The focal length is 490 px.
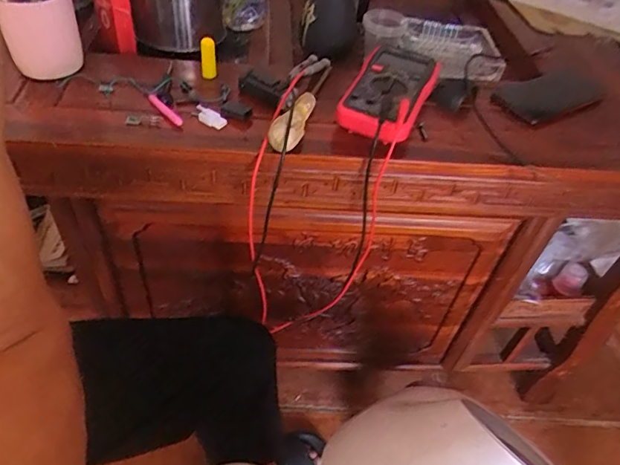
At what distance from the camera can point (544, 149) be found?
1.863 ft

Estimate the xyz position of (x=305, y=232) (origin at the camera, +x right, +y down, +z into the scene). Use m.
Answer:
(-0.007, -0.001, 0.720)

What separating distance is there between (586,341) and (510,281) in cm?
26.2

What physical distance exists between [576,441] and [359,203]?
85.4cm

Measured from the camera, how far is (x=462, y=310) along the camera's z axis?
2.872 feet

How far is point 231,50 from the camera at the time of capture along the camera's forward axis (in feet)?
2.502

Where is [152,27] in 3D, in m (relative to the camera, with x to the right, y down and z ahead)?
(-0.213, -0.279, 0.667)

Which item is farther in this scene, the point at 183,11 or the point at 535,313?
the point at 535,313

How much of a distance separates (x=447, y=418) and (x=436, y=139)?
318 millimetres

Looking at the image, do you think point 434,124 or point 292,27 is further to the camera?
point 292,27

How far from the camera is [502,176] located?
564mm

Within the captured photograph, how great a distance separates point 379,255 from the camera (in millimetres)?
758

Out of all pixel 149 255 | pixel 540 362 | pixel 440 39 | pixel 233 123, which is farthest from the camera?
pixel 540 362

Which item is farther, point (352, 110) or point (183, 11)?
point (183, 11)

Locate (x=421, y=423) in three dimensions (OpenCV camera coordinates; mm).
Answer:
(125, 213, 548)

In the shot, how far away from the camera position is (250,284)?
31.12 inches

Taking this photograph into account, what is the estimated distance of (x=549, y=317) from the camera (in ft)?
2.901

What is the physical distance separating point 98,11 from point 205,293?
44.7 centimetres

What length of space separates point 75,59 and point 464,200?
0.493 m

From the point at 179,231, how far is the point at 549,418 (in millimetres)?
927

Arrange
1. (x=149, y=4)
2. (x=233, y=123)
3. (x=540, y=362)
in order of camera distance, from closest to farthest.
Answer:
(x=233, y=123), (x=149, y=4), (x=540, y=362)

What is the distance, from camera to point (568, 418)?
43.16 inches

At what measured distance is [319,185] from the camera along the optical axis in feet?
1.894
